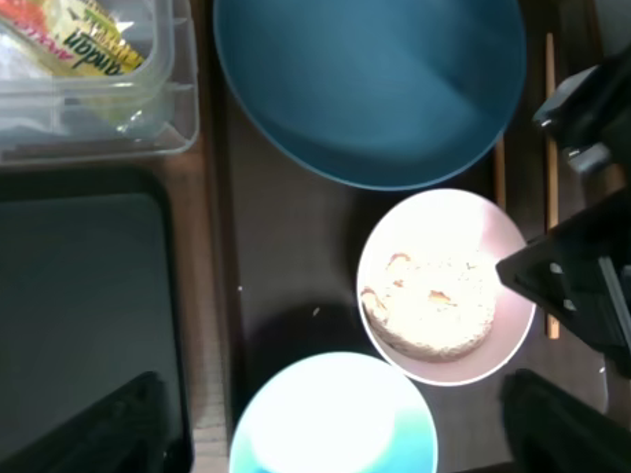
Q: Tell me the distance from the camera to the spot at pixel (266,216). Measure in inches.
A: 11.9
Q: Estimate, in the real 3D scene, the distance from the spot at pixel (266,216) to the spot at pixel (487,343). Measure in inches.
A: 6.7
Q: quick q: the spot at pixel (425,180) farther from cam than the spot at pixel (443,13)? True or false?
A: False
Q: I'd like the distance from the camera to the spot at pixel (487,343). Measure in inches.
A: 11.4
Q: Depth to the spot at pixel (297,167), please. Measure in inches.
A: 12.1
Q: Depth estimate for the spot at pixel (198,21), please. Measure in inches.
A: 12.0
Q: Estimate how far from the lens the spot at pixel (535,334) is. Measure in inches.
A: 12.9
